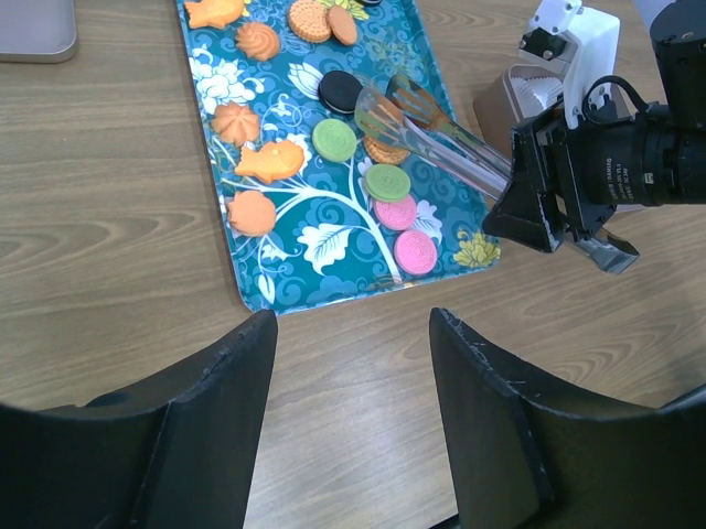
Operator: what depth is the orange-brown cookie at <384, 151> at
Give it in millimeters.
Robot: 423
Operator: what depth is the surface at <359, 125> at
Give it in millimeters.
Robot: 411
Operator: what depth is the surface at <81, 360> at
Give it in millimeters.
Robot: 297
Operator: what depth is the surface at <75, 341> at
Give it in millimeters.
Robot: 300
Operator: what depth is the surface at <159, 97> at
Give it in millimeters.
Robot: 369
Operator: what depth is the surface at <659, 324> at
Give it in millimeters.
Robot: 526
